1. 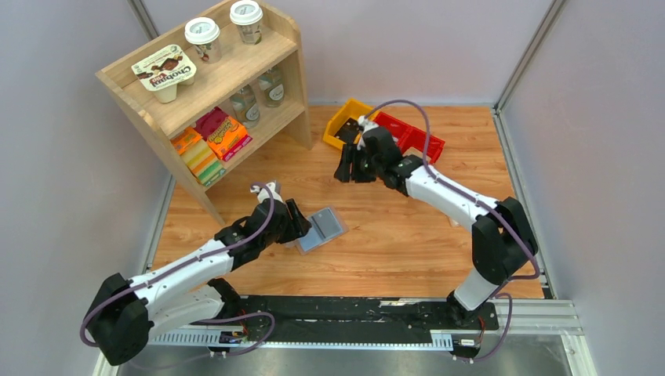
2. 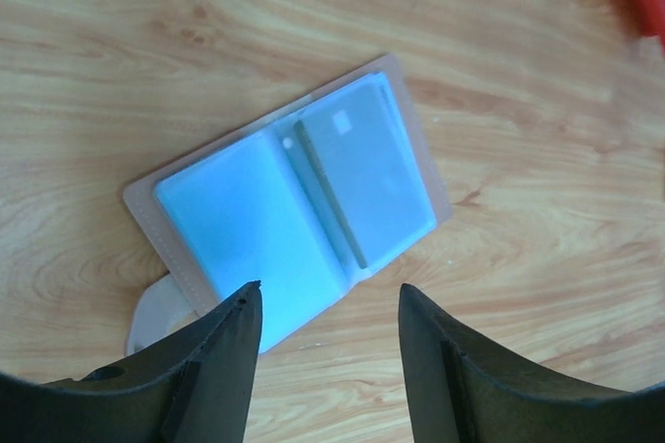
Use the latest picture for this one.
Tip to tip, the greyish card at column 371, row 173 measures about 89 mm.
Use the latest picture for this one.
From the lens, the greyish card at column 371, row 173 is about 228 mm away.
